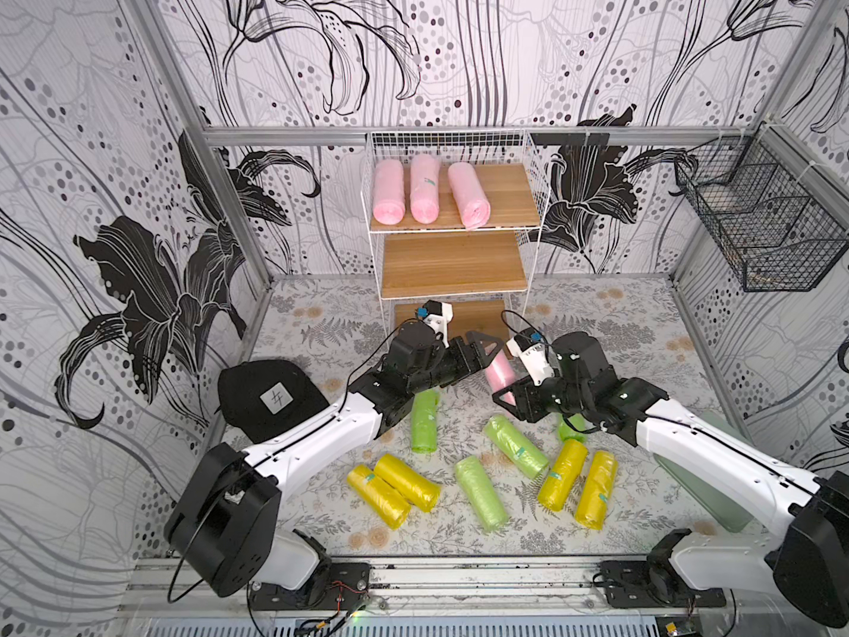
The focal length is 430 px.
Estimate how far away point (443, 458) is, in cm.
90.2
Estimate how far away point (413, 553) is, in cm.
78.9
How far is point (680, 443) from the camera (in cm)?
51.6
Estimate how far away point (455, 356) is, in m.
0.719
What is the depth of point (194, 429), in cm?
95.7
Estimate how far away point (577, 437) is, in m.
0.891
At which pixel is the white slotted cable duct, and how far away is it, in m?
(400, 630), 0.716 m
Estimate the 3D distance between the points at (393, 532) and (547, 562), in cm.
28.4
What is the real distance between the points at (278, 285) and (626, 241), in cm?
97.8
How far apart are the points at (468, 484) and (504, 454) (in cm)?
10.3
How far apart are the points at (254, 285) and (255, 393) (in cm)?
42.7
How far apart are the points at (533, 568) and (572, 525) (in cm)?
10.8
